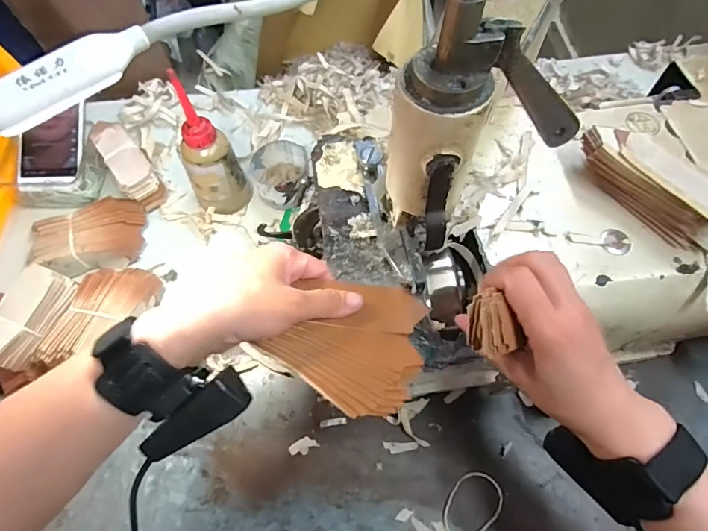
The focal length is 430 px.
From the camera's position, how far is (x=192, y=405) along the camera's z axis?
10.67 inches

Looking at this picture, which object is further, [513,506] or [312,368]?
[513,506]

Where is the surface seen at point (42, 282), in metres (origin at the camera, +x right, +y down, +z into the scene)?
(-0.305, 0.016, 0.418)

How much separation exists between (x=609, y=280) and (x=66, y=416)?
38.1cm

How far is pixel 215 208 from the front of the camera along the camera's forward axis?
1.700 feet

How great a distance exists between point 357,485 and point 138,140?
1.680 feet

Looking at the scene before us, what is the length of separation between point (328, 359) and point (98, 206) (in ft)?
1.202

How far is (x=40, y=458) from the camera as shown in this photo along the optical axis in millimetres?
227

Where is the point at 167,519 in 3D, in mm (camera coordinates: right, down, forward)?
(-171, 233, 392)

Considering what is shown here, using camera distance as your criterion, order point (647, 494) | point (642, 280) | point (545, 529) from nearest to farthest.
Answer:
point (647, 494), point (642, 280), point (545, 529)

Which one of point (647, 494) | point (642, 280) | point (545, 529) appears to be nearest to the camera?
point (647, 494)

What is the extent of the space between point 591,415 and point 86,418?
0.971 feet

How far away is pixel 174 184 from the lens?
559 millimetres

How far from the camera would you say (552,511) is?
391 millimetres

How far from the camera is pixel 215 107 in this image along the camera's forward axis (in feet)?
1.995

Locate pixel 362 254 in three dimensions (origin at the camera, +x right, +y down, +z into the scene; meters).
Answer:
(0.007, -0.009, 0.356)

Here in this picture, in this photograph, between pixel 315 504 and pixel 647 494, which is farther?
pixel 315 504

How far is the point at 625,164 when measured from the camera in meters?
0.354

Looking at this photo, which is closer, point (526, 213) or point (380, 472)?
point (526, 213)

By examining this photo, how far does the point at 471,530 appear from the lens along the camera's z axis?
1.273 ft

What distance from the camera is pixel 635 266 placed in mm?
350

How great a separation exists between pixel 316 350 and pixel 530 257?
0.156m

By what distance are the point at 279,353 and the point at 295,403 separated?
17.5 cm
